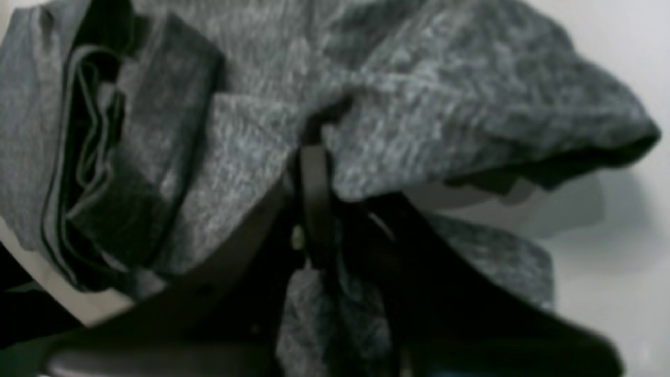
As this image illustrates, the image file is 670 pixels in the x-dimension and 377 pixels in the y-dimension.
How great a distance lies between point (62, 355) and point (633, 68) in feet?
0.48

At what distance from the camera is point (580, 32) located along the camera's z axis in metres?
0.09

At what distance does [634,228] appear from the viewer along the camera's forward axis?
0.287ft

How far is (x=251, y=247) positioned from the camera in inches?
2.72

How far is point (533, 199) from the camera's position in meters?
0.10

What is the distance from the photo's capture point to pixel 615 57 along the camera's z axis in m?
0.09

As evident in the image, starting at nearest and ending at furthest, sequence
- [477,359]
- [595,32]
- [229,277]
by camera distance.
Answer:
[477,359], [229,277], [595,32]

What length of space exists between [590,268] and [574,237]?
0.01m

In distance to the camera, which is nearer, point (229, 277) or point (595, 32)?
point (229, 277)

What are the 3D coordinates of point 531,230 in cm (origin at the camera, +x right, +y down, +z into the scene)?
(6.7, 1.4, 9.8)

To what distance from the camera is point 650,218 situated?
0.09 m

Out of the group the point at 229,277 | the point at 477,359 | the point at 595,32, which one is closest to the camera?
the point at 477,359

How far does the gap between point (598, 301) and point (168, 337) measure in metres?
0.12

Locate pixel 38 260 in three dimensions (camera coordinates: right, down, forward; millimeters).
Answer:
(-230, 55, 217)

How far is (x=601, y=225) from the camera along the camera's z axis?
91mm

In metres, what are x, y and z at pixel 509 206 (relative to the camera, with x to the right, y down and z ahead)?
(0.061, 0.006, 0.101)

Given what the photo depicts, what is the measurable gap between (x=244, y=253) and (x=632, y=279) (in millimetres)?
117

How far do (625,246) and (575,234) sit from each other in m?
0.01

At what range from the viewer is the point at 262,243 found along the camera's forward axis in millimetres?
70

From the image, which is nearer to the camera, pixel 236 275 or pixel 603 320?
pixel 236 275

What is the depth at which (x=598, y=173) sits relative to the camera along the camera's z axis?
0.09 m

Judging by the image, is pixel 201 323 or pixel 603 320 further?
pixel 603 320

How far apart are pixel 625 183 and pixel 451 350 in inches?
3.57
